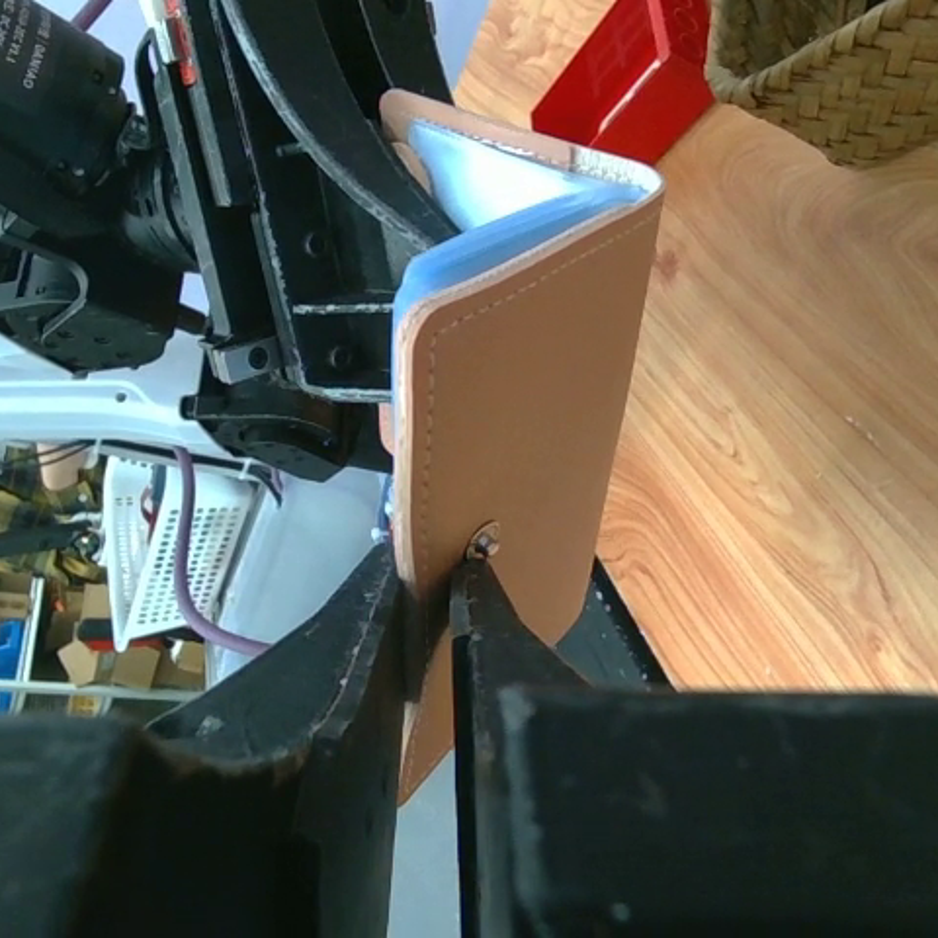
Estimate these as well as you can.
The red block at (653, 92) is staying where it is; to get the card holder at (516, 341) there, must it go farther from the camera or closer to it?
farther

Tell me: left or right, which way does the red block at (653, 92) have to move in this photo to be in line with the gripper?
left

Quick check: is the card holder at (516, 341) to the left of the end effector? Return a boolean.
False

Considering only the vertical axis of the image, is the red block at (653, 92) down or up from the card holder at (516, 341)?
up

